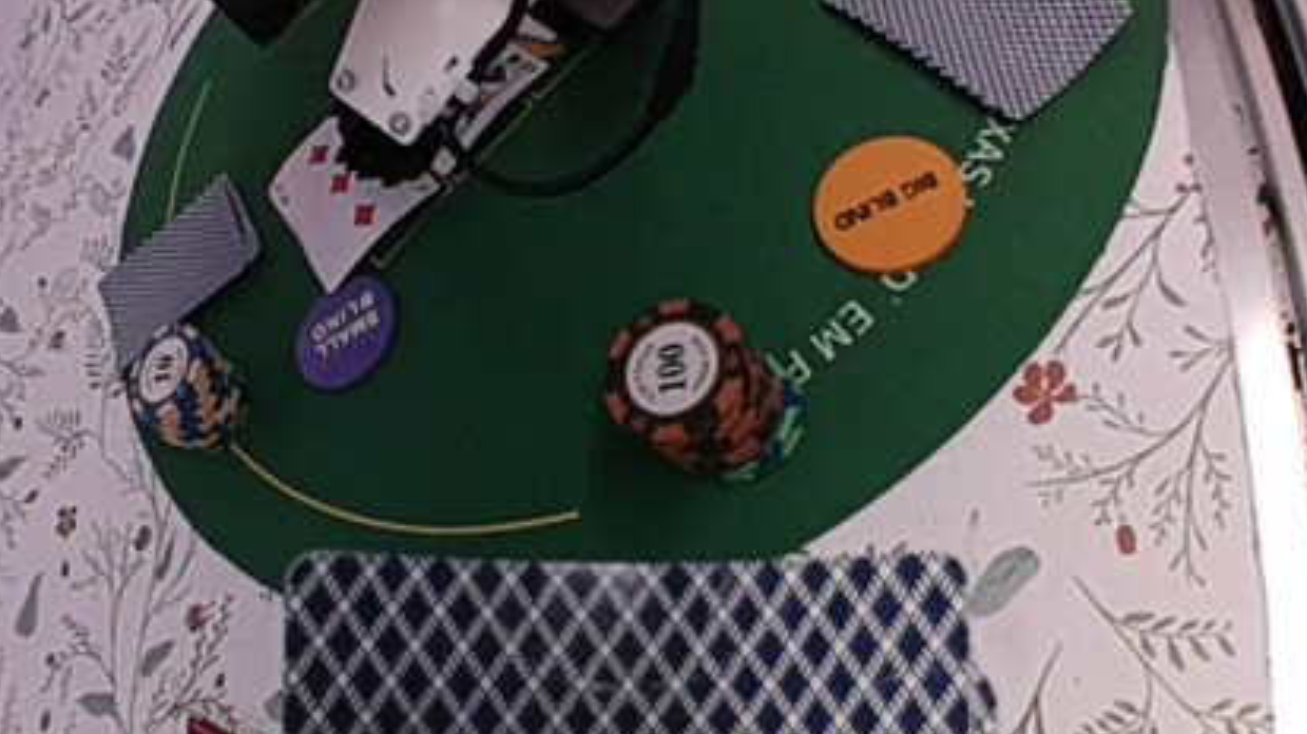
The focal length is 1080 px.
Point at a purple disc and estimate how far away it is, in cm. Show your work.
Pixel: (349, 330)
Edges: (303, 376), (388, 291)
Span in the image = √((388 - 303)² + (376 - 291)²) = 120 px
Real span ≈ 4.7 cm
Depth = focal length · real span / span in the image = 1080 · 4.7 / 120 = 42.3 cm
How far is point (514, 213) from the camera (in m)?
0.39
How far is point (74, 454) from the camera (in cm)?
46.5
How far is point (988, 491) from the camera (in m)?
0.29
